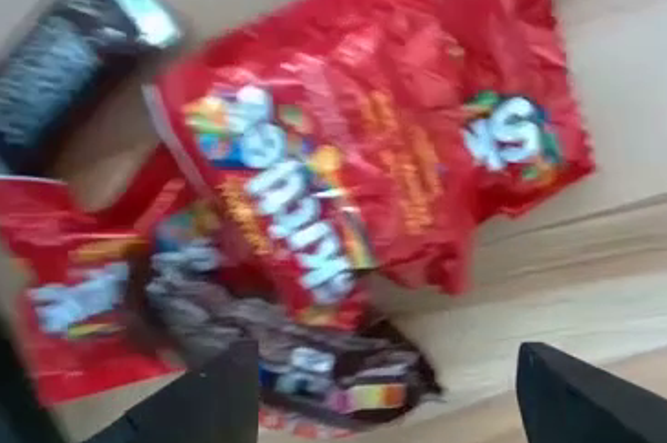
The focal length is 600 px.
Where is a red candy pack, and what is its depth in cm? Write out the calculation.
Position in the image: (371, 119)
Edge pixels: (220, 201), (567, 71)
Size in the image = sqrt((567 - 220)^2 + (201 - 71)^2) = 371 px
Real size ≈ 8.9 cm
Distance = focal length * real size / size in the image = 600 * 8.9 / 371 = 14.4 cm
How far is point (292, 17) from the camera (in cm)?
13.6
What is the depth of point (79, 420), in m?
0.203
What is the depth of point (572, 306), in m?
0.167
